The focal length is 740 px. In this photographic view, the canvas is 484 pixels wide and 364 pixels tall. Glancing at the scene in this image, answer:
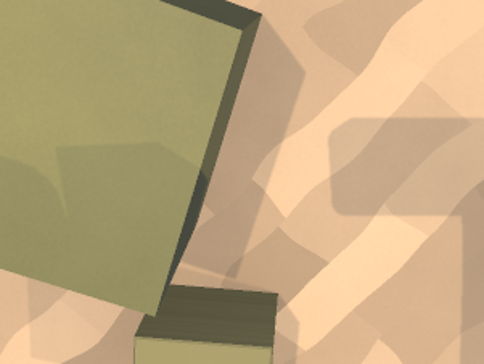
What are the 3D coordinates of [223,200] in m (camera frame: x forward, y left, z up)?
(0.218, 0.006, -0.006)

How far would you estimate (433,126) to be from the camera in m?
0.21

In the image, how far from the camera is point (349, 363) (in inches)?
8.99

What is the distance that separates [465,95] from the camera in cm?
20.4

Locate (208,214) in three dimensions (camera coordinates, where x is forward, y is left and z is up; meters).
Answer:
(0.219, 0.010, -0.010)

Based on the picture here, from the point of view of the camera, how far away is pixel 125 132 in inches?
5.89

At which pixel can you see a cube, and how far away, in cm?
(49, 107), 15.0 cm

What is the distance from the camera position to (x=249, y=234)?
0.721ft

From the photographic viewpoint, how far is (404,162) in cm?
21.0

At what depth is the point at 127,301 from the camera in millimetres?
160

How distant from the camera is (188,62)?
0.14 m
